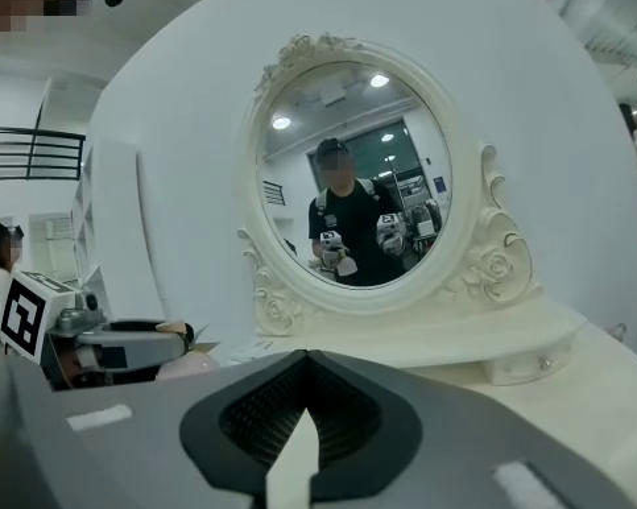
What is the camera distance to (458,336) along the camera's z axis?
12.03 inches

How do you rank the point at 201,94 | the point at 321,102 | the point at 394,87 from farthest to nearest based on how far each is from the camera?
the point at 201,94
the point at 321,102
the point at 394,87

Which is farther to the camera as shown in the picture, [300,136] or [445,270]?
[300,136]

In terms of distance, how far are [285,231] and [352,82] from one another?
1.338 ft

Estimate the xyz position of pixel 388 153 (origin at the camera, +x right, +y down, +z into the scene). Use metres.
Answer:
(0.153, -0.220, 0.398)

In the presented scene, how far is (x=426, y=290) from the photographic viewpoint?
1.196ft

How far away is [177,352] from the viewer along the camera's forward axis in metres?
0.149

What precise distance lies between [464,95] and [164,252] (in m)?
1.151

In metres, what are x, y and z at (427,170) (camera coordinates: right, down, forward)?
(0.229, -0.175, 0.372)

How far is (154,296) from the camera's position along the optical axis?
0.794 m

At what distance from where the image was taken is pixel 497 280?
31.1cm

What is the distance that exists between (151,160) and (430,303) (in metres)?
1.264

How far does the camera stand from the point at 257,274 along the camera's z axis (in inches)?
20.10

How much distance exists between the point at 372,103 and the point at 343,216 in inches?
10.87

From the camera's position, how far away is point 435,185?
1.214ft

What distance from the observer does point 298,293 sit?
0.467 meters

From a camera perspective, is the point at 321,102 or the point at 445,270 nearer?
the point at 445,270
